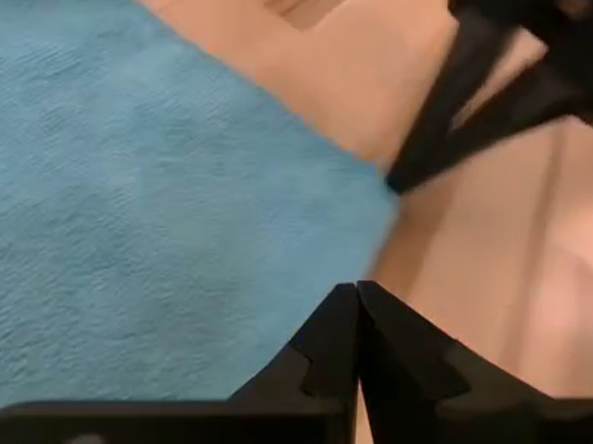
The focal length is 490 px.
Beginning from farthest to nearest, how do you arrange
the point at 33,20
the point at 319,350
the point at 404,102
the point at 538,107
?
the point at 404,102
the point at 33,20
the point at 538,107
the point at 319,350

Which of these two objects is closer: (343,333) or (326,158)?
(343,333)

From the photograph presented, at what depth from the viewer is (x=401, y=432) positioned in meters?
0.07

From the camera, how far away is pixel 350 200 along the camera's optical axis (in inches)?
6.88

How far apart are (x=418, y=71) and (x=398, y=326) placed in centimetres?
19.3

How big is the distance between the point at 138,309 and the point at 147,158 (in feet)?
0.17

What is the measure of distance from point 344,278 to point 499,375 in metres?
0.09

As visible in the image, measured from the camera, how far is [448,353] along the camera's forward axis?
69mm

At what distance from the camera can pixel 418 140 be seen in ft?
0.48

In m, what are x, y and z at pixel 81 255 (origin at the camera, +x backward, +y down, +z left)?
(-0.127, 0.009, 0.056)

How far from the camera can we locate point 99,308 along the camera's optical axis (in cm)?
12.2

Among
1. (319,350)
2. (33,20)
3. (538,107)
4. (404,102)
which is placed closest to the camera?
(319,350)

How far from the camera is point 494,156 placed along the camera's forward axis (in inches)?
8.94

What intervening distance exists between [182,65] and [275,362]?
0.14 m

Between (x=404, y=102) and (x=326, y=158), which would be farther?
(x=404, y=102)

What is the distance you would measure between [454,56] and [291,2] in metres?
0.12

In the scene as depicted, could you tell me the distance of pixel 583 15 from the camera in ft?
0.41

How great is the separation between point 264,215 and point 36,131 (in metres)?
0.07

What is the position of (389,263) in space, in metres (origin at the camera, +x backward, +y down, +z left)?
(-0.166, 0.014, -0.032)

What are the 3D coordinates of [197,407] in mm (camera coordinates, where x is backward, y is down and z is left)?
(-35, 13, 7)

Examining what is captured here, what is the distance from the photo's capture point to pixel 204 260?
0.459ft

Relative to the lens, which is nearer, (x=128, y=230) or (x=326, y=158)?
(x=128, y=230)

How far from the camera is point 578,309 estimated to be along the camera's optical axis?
19.2cm
